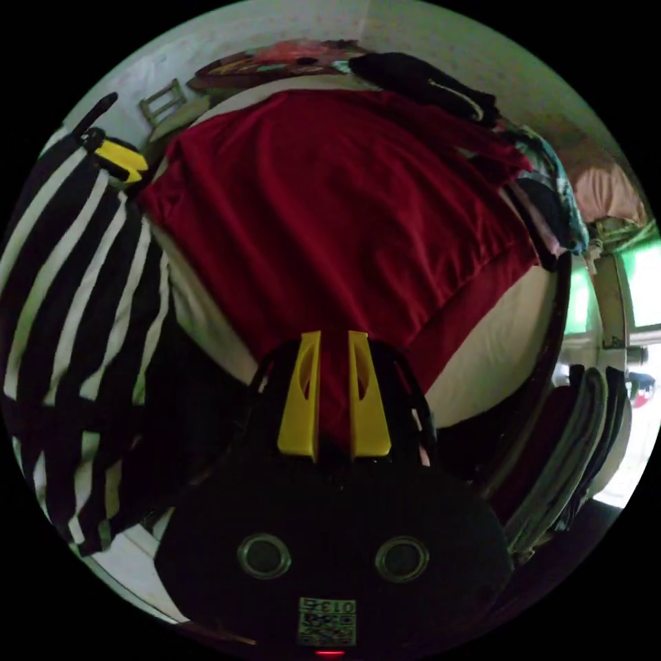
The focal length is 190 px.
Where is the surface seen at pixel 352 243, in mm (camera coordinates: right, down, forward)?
(22, -100, 199)

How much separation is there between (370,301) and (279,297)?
9.5 centimetres

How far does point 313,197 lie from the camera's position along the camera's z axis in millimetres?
192

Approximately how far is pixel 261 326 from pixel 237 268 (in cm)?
6.9

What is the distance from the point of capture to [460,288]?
0.210 meters

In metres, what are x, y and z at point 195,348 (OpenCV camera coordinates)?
(-0.155, 0.014, 0.188)

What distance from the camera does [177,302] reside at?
18.5 cm

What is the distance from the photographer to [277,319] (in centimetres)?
19.4

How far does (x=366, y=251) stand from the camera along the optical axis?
198mm

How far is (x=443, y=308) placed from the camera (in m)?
0.211

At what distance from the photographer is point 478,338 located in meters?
0.211

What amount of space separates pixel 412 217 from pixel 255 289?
8.01 inches

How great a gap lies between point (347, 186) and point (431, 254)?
130 millimetres

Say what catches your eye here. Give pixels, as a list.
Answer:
- matching sticker [328, 621]

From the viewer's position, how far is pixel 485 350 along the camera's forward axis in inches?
8.30
